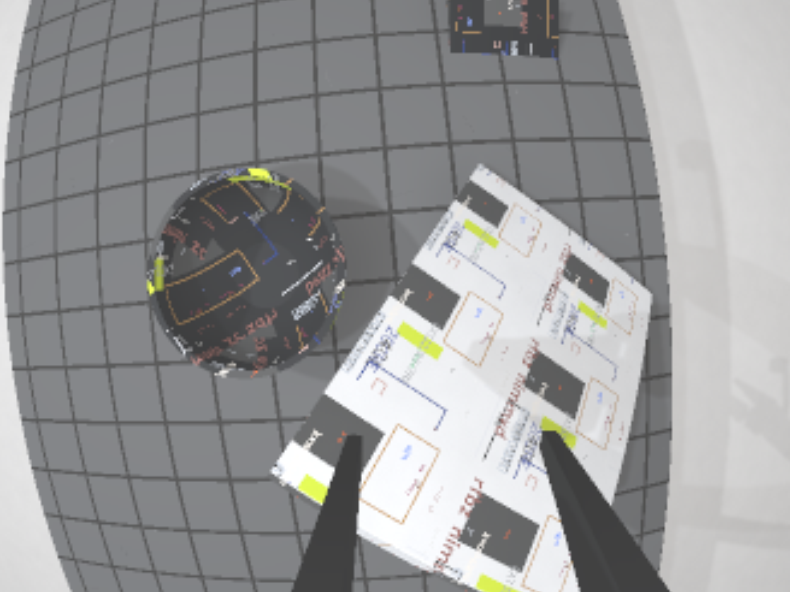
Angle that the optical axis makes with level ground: 89 deg
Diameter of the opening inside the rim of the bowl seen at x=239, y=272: 12.3 centimetres
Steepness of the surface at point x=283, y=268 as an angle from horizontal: 1 deg
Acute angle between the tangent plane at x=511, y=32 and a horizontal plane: 23 deg
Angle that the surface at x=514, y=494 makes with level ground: 37 deg
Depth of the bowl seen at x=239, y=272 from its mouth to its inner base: 6.3 centimetres
